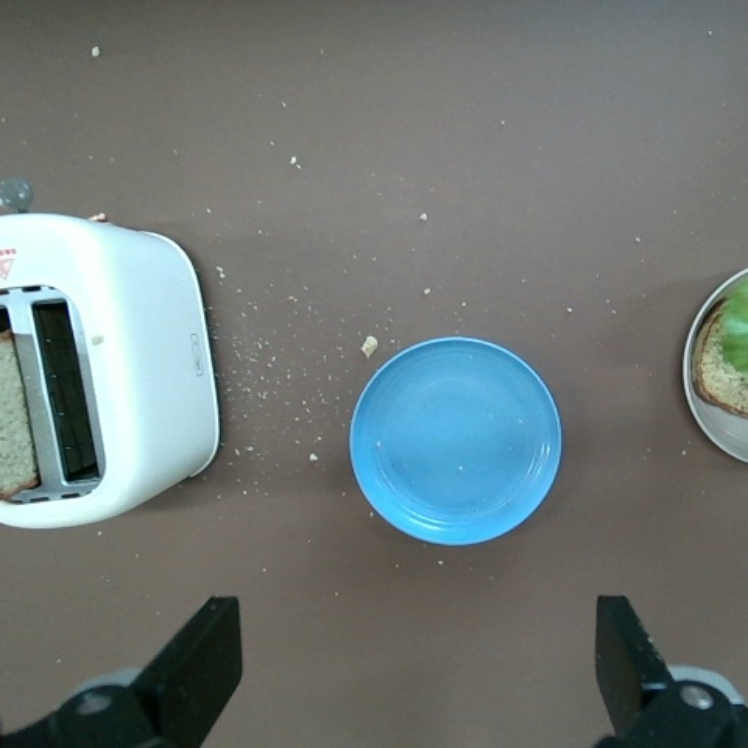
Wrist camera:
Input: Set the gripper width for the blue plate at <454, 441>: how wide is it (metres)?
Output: 0.200 metres
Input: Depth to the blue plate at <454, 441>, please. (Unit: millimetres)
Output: 585 millimetres
